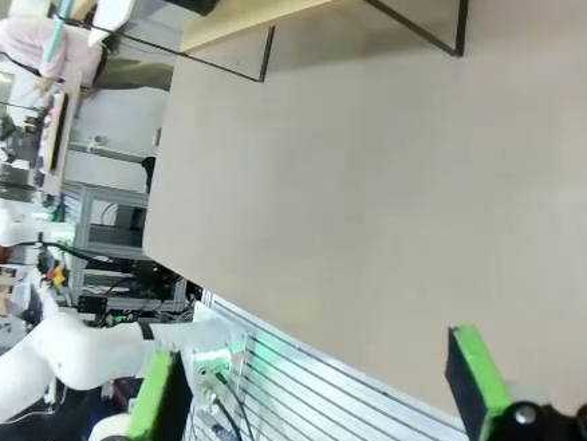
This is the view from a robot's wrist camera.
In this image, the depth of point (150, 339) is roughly 94 centimetres.
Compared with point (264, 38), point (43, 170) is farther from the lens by 142 centimetres.
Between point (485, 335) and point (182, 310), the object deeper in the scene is point (182, 310).
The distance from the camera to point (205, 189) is 91 centimetres.
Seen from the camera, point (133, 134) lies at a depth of 395 centimetres.
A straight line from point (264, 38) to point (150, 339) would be 63 centimetres long.
